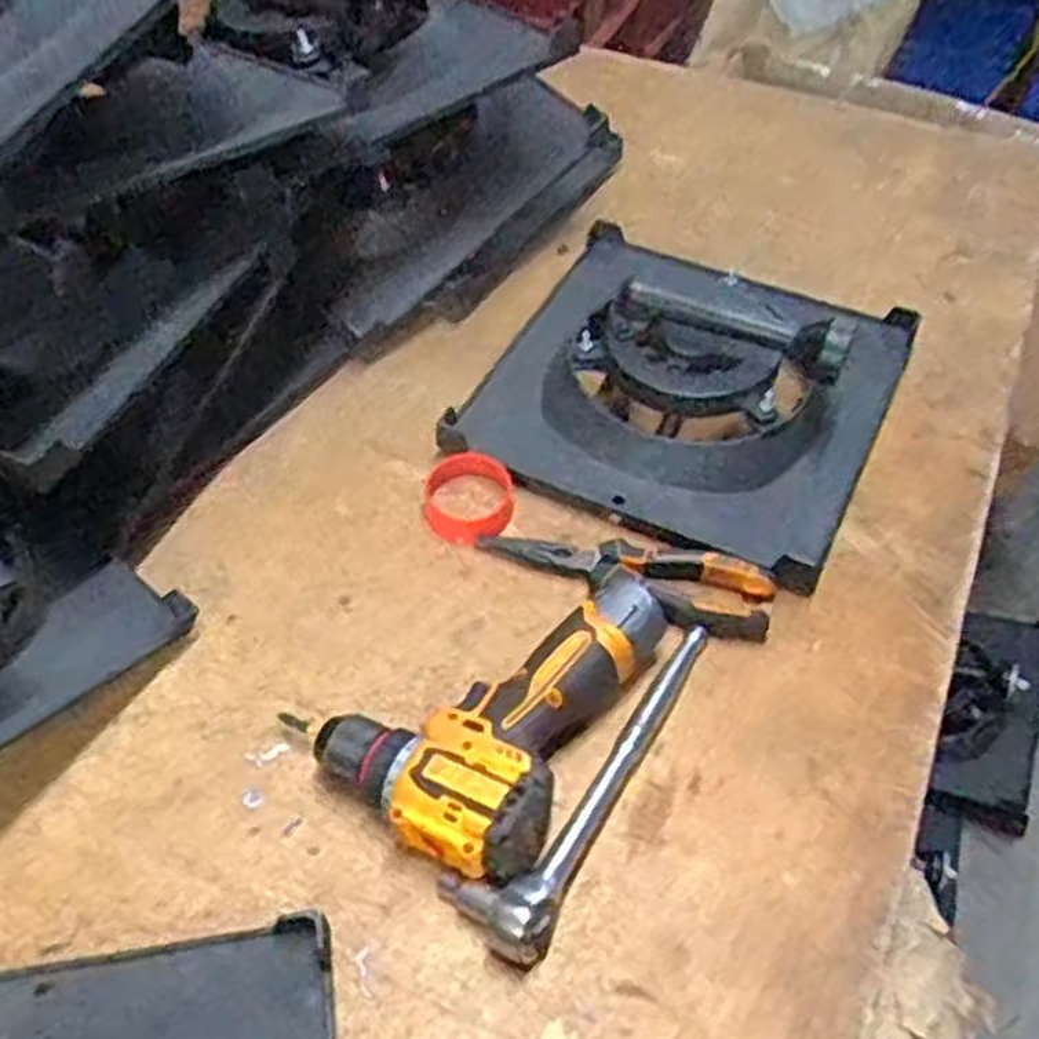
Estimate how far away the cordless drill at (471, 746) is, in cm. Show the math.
Opposite edges: (325, 774), (657, 597)
Actual span across the line of sight ≈ 23.6 cm
Apparent span = √((657 - 325)² + (774 - 597)²) = 376 px
Focal length ≈ 1040 px
Depth = focal length · actual span / apparent span = 1040 · 23.6 / 376 = 65.3 cm
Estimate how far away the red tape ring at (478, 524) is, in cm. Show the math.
Opposite edges: (468, 451), (468, 546)
Actual span across the line of sight ≈ 7.0 cm
Apparent span = 546 - 451 = 95 px
Depth = focal length · actual span / apparent span = 1040 · 7.0 / 95 = 76.6 cm
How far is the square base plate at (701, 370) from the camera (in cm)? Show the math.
Opposite edges: (446, 409), (827, 559)
Actual span across the line of sight ≈ 32.7 cm
Apparent span = √((827 - 446)² + (559 - 409)²) = 409 px
Depth = focal length · actual span / apparent span = 1040 · 32.7 / 409 = 83.1 cm
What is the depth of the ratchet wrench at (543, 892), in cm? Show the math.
Opposite edges: (441, 897), (706, 632)
Actual span across the line of sight ≈ 22.6 cm
Apparent span = √((706 - 441)² + (897 - 632)²) = 375 px
Depth = focal length · actual span / apparent span = 1040 · 22.6 / 375 = 62.7 cm
